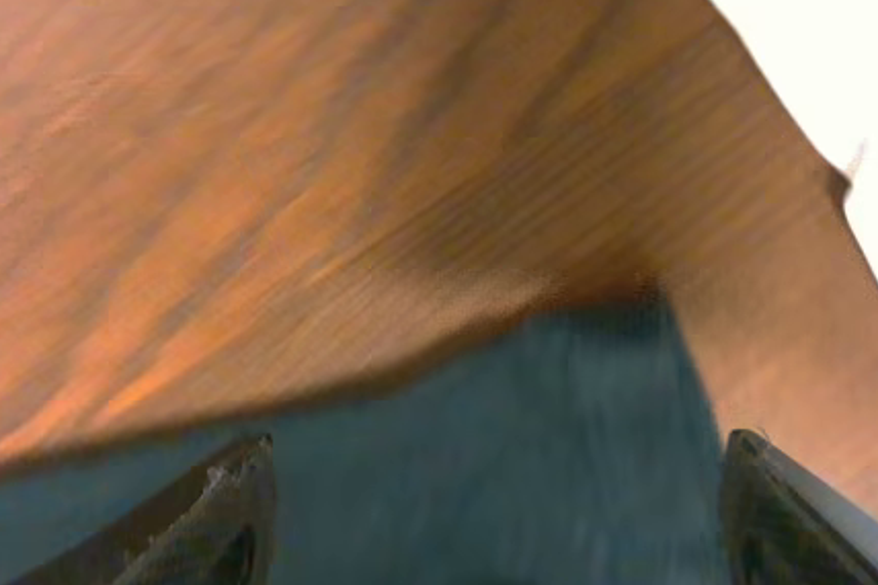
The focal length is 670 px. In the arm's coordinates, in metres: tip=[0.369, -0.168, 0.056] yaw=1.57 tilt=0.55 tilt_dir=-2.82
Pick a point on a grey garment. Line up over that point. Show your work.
Grey garment: pixel (509, 487)
Going straight down, the gripper lands at: (551, 408)
Offset right in the picture: about -0.010 m
Offset up in the picture: about -0.020 m
Picture right, in the arm's axes = (cos(yaw), sin(yaw)) = (cos(1.57), sin(1.57)) = (0.001, 1.000)
Picture up, in the arm's axes = (-sin(yaw), cos(yaw)) = (-1.000, 0.001)
Move = offset right * picture right + offset up * picture up = -0.010 * (0.001, 1.000) + (-0.020) * (-1.000, 0.001) = (0.020, -0.010) m
New position = tip + move = (0.369, -0.168) + (0.020, -0.010) = (0.389, -0.178) m
Length of the move = sqrt(0.020^2 + (-0.010)^2) = 0.022 m
Lined up before moving (within 0.02 m)? 0.022 >= 0.02, so no
